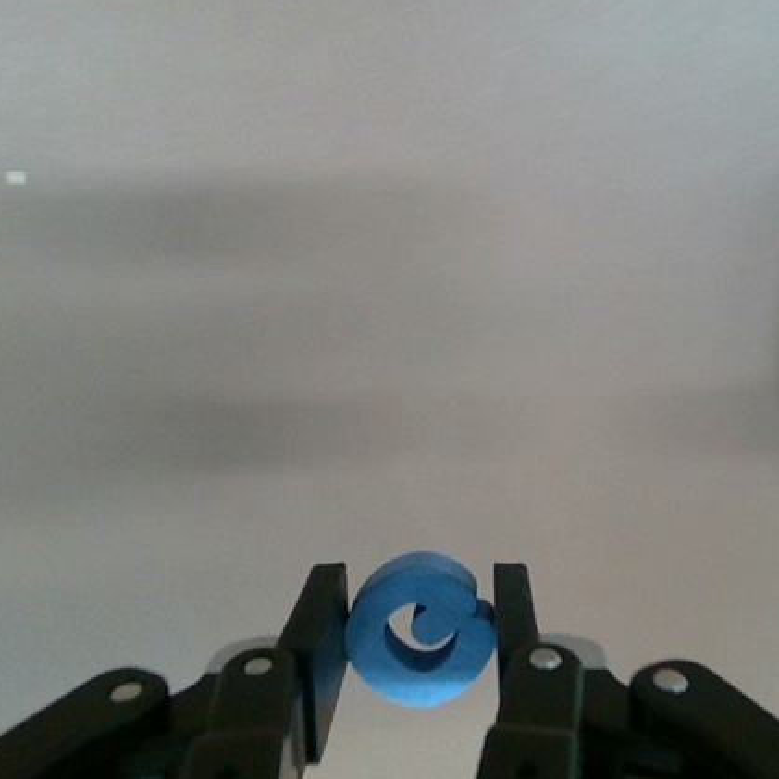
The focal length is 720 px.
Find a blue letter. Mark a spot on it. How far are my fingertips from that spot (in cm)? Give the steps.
Where the fingertips would meet: pixel (417, 600), depth ≈ 16.4 cm
Blue letter: pixel (419, 630), depth ≈ 15.0 cm
Forward = object depth − fingertip depth = 15.0 − 16.4 = -1.4 cm
Right of the fingertips ≈ 0.1 cm
Down from the fingertips ≈ 0.1 cm
Straight-line distance = √(forward² + right² + down²) = √((-1.4)² + 0.1² + 0.1²) = 1.4 cm
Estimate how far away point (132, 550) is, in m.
0.337
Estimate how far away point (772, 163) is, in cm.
28.6
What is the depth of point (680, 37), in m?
0.272
